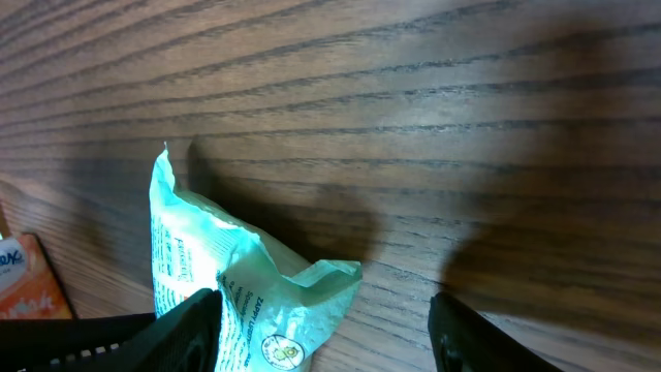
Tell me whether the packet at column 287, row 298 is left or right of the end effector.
left
